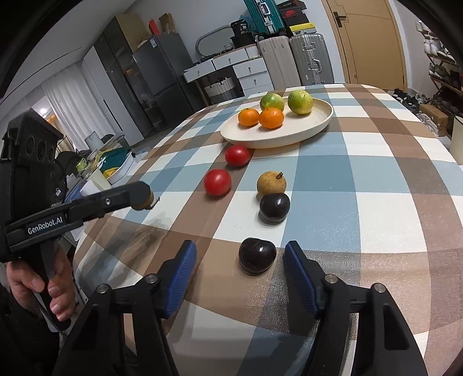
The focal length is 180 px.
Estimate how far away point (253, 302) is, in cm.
12.0
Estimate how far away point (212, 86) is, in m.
1.912
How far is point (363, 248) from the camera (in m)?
0.116
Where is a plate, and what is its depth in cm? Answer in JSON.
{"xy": [293, 124], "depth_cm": 29.2}
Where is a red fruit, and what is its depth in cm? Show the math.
Pixel: (217, 180)
Endpoints: (203, 182), (231, 182)
Size in the image = 231 - 203 = 28 px
Actual size ~ 3.3 cm
Depth = focal length * actual size / size in the image = 180 * 3.3 / 28 = 21.2 cm
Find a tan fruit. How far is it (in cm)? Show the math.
Pixel: (272, 182)
Endpoints: (256, 184), (285, 180)
Size in the image = sqrt((285 - 256)**2 + (184 - 180)**2) = 29 px
Actual size ~ 3.0 cm
Depth = focal length * actual size / size in the image = 180 * 3.0 / 29 = 18.6 cm
